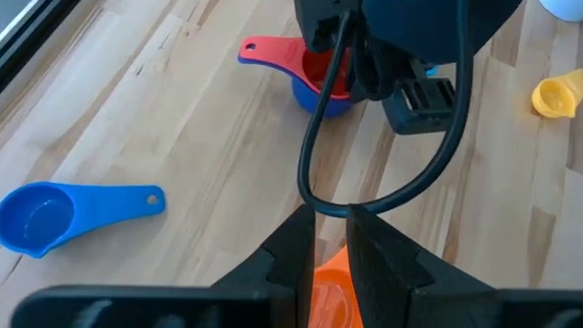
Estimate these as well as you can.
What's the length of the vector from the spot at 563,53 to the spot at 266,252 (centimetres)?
Approximately 60 cm.

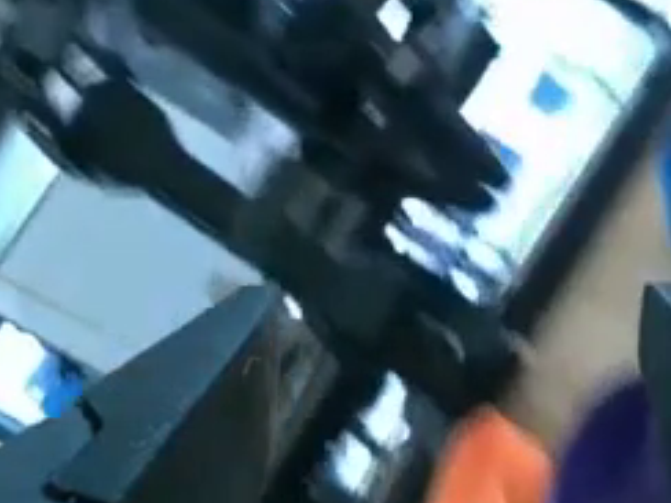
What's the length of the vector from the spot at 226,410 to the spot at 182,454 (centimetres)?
Approximately 1 cm.

